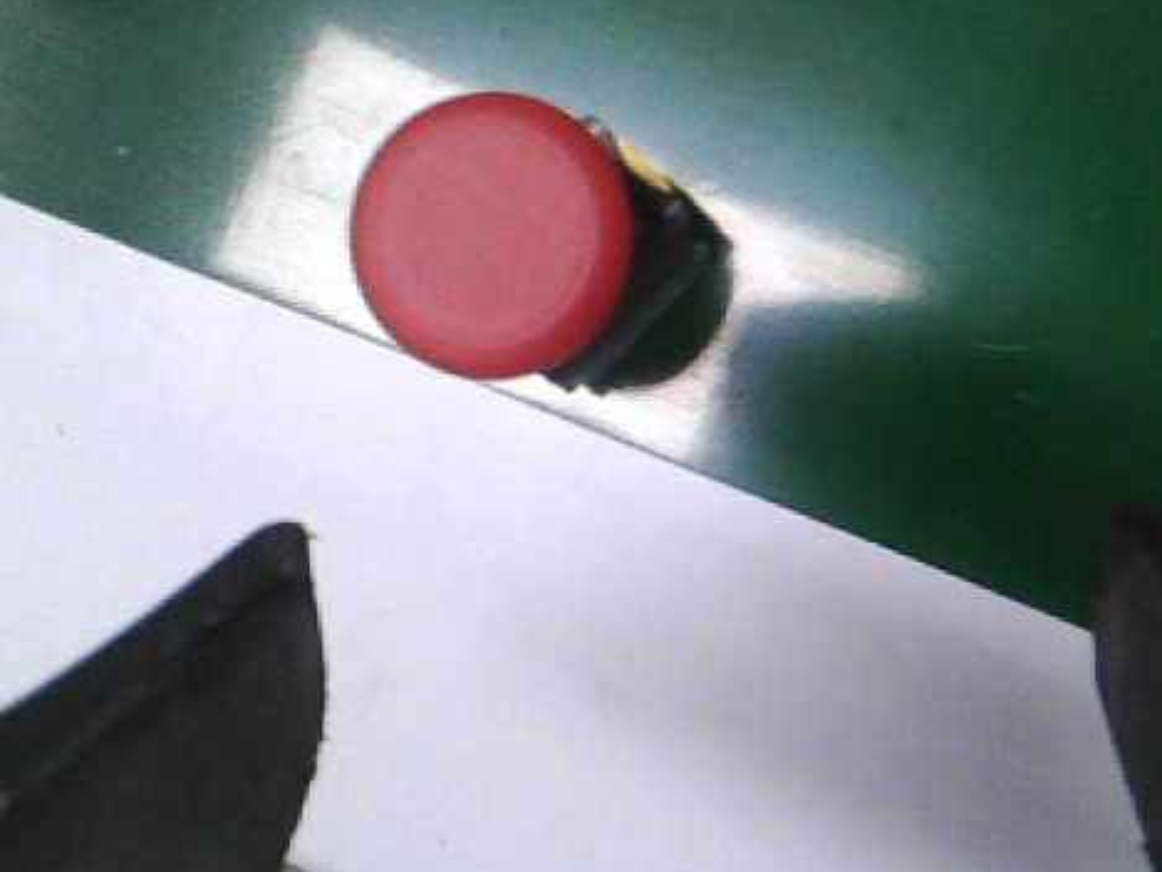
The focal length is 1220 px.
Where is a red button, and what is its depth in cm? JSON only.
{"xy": [491, 224], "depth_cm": 14.4}
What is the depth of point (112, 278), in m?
0.320
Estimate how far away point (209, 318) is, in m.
0.317
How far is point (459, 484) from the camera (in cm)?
30.6
